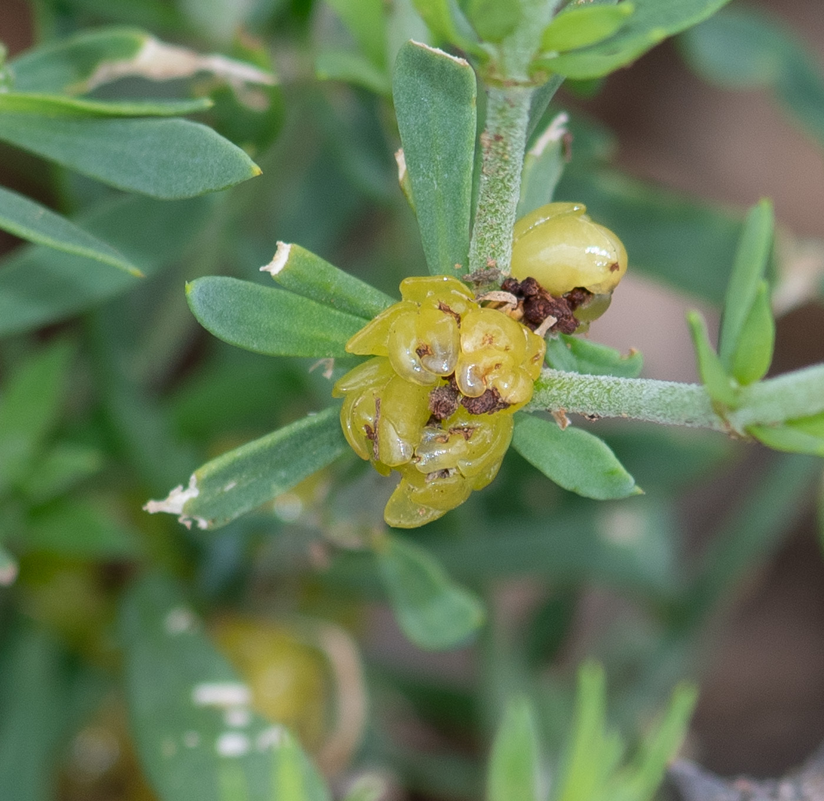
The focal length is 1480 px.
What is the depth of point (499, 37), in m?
0.07
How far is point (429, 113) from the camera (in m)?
0.07
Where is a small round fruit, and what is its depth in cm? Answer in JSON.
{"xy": [567, 251], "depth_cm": 7.0}
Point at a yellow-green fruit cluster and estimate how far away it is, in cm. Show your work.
Pixel: (437, 395)
Edge pixels: (405, 526), (461, 283)
Span in pixels = sqrt((461 - 405)**2 + (526 - 283)**2) = 249 px
True span ~ 1.1 cm
Distance from the camera = focal length * true span / span in pixels = 1480 * 1.1 / 249 = 6.5 cm
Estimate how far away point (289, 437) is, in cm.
7.2
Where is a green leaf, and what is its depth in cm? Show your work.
Pixel: (438, 149)
Edge pixels: (428, 47), (450, 273)
Span in pixels = sqrt((450 - 428)**2 + (273 - 47)**2) = 227 px
True span ~ 1.1 cm
Distance from the camera = focal length * true span / span in pixels = 1480 * 1.1 / 227 = 7.2 cm
